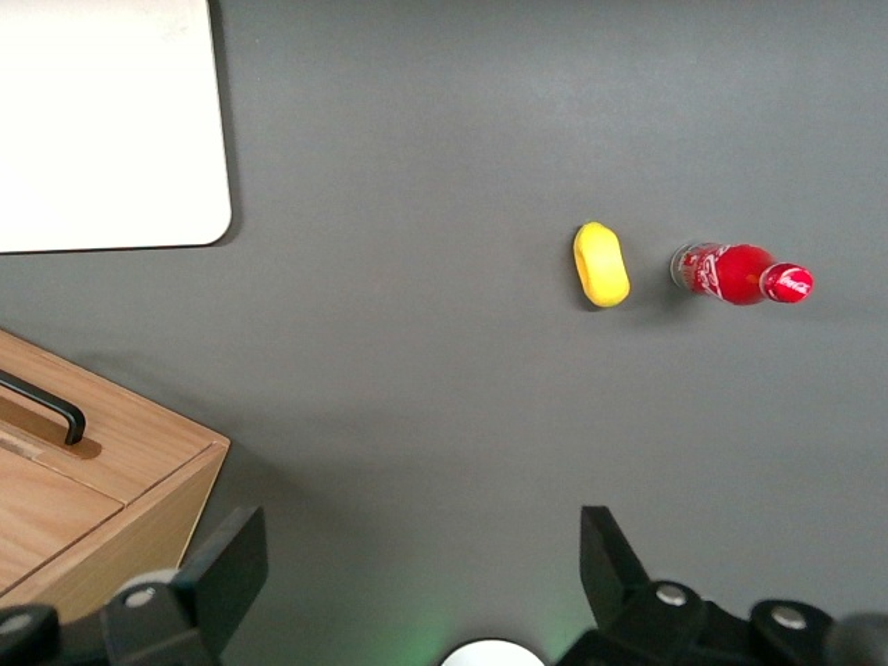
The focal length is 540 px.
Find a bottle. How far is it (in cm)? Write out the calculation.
Location: (738, 274)
Edge pixels: (740, 304), (742, 245)
Span in pixels = √((742 - 740)² + (304 - 245)²) = 59 px
Real span ≈ 4.9 cm
Distance = focal length · real span / span in pixels = 540 · 4.9 / 59 = 44.8 cm
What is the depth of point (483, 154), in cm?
54.2
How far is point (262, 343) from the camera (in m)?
0.59
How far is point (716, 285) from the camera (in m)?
0.45
